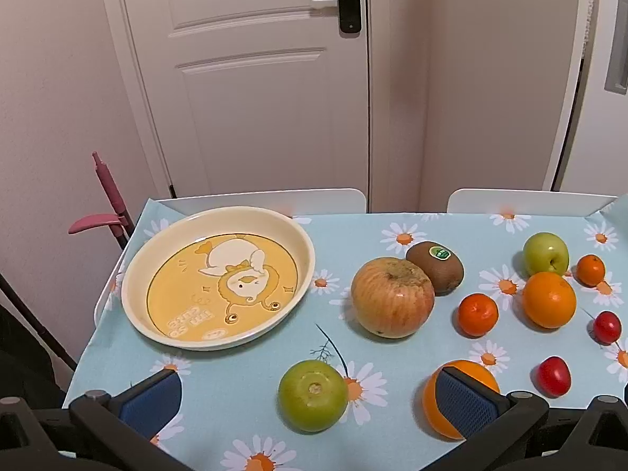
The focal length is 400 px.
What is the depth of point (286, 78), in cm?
116.8
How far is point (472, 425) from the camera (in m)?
0.11
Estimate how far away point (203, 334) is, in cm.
36.5
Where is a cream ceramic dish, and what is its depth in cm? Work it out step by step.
Position in the image: (220, 277)
Opposite edges: (123, 307), (313, 250)
Apparent size = sqrt((313 - 123)^2 + (307 - 250)^2) = 198 px
Real size: about 19.9 cm
Depth = focal length * real size / apparent size = 400 * 19.9 / 198 = 40.2 cm
